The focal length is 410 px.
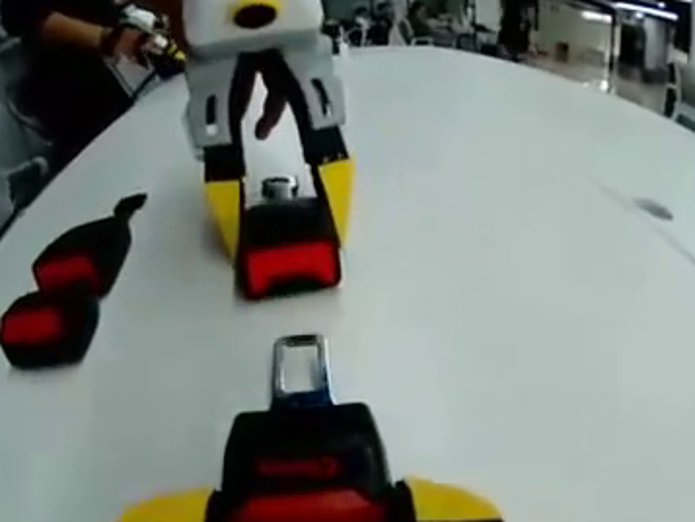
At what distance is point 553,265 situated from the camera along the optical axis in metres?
0.23

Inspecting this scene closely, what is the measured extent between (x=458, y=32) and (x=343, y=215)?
20.382ft

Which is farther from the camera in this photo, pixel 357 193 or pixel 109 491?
pixel 357 193

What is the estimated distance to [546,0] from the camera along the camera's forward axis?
15.066ft

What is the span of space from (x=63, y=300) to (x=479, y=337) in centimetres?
20.4

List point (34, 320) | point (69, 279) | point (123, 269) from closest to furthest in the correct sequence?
point (34, 320) → point (69, 279) → point (123, 269)

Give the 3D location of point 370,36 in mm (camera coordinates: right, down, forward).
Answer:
(448, -3427, 5592)

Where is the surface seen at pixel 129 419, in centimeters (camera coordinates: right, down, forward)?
(-9.0, 6.5, 14.4)

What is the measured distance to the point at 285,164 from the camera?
1.226ft

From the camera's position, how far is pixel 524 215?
11.04 inches

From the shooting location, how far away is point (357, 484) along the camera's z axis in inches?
3.89

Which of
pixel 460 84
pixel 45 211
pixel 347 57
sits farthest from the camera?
pixel 347 57

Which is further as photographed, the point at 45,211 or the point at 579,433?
the point at 45,211

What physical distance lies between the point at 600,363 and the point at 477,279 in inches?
3.19

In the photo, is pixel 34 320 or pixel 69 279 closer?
pixel 34 320

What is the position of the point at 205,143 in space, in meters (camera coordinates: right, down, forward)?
(-0.080, -0.070, 0.222)

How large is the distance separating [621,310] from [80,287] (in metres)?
0.30

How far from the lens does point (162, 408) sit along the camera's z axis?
0.492ft

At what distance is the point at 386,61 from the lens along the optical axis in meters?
1.07

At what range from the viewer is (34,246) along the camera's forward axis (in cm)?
28.4

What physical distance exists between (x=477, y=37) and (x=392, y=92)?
224.85 inches

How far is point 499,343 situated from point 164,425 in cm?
14.9

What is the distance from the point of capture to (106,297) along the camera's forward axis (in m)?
0.21
